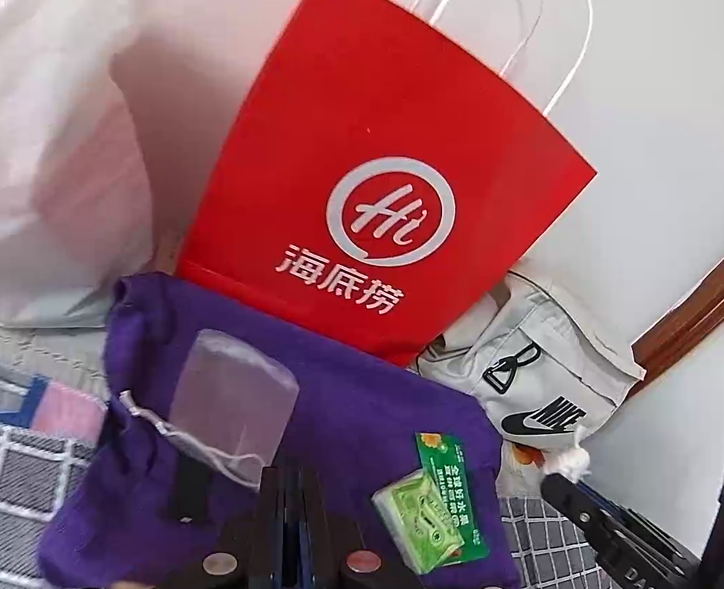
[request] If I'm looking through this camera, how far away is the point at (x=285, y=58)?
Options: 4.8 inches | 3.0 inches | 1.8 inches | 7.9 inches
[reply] 7.9 inches
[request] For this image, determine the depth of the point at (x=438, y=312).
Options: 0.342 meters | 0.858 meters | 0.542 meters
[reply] 0.342 meters
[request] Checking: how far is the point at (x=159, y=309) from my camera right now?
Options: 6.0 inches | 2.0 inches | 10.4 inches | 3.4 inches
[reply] 10.4 inches
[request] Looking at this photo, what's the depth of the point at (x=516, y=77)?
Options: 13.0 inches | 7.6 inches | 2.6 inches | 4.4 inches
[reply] 13.0 inches
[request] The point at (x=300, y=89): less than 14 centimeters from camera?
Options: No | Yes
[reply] No
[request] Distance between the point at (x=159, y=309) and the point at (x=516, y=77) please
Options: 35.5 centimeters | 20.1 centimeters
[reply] 35.5 centimeters
